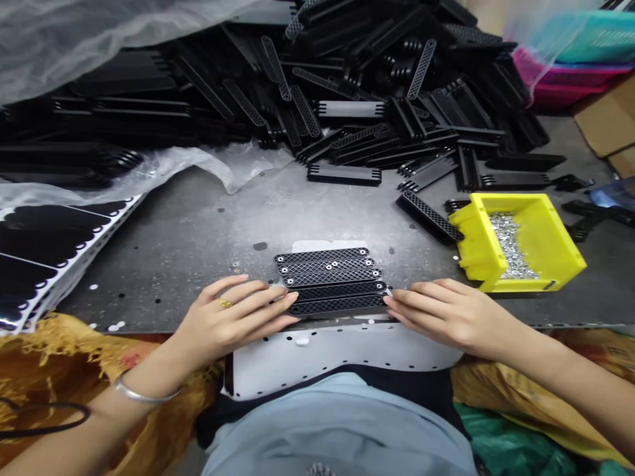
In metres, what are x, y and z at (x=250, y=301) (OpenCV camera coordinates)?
(-0.069, 0.087, 0.218)

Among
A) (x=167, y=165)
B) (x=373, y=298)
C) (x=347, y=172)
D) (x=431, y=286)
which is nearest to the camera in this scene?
(x=431, y=286)

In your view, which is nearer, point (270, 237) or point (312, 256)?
point (312, 256)

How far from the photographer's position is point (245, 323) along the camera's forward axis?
213mm

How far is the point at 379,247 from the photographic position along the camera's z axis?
33.9 cm

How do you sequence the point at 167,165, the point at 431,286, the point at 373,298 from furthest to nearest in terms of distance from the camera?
the point at 167,165 → the point at 373,298 → the point at 431,286

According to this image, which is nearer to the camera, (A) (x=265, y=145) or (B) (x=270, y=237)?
(B) (x=270, y=237)

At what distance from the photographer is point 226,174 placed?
1.131 ft

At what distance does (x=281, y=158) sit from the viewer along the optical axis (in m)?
0.401

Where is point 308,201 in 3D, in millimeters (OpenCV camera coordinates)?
(-15, -84, 367)

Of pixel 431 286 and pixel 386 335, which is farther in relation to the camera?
pixel 386 335

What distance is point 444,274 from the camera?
0.324m

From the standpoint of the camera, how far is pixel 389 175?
0.400 m

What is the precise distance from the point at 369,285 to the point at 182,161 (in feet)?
1.132

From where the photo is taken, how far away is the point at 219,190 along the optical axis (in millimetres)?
369

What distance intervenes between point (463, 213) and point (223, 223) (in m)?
0.382

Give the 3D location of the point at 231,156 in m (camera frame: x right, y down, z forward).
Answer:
(-0.157, -0.197, 0.393)

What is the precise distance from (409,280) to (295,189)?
0.906ft

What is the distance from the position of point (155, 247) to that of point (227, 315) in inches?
8.43

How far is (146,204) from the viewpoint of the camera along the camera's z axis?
0.355 m

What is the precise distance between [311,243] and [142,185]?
0.860ft

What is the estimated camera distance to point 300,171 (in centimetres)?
39.5

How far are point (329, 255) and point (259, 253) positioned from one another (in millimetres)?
112
